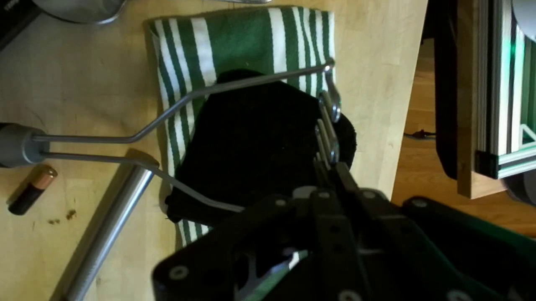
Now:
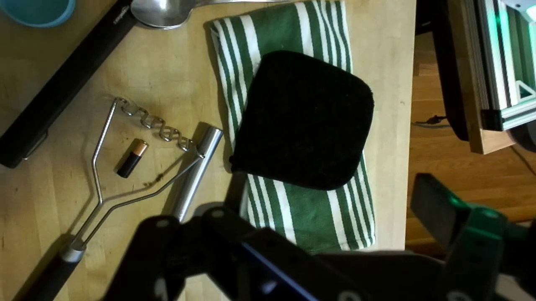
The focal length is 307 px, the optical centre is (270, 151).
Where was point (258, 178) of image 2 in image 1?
[201, 225]
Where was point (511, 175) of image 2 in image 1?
hidden
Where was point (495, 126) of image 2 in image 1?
[489, 172]
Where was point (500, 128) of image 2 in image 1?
[494, 176]
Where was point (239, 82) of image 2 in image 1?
[185, 106]
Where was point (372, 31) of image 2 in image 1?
[364, 54]
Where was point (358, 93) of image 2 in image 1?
[339, 135]
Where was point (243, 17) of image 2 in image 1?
[195, 21]
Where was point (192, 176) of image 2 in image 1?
[114, 219]
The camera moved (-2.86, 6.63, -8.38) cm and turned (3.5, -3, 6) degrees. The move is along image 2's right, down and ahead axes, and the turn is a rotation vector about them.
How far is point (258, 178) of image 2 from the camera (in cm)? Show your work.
In image 1: (201, 225)
Lens distortion: small
With the camera's turn undone = (201, 225) rotated by (-3.5, 3, -6) degrees = (226, 250)
Parallax in y = 250 - 178 = 72 px
Pixels from centre = 250 - 151 = 99 px
Depth = (focal length × move down - pixels from centre × move ahead) / parallax = (307 × 6.63 - 99 × (-8.38)) / 72 = (2035.41 - (-829.62)) / 72 = 2865.03 / 72 = 39.8 cm
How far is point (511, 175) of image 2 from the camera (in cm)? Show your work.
In image 1: hidden, so can't triangulate
Depth by eye ≈ 163.9 cm
